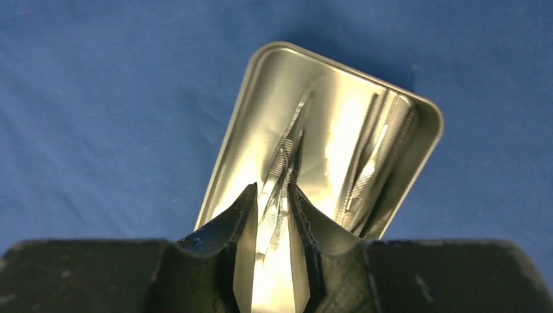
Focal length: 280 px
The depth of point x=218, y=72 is 14 centimetres.
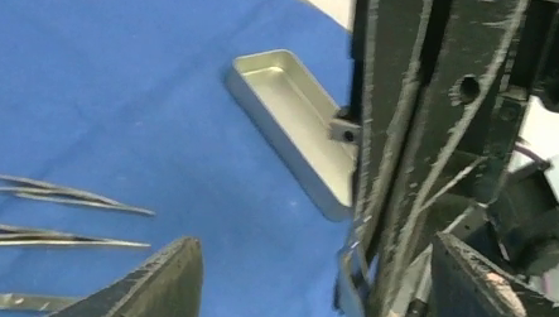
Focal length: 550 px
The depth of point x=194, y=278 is 14 centimetres.
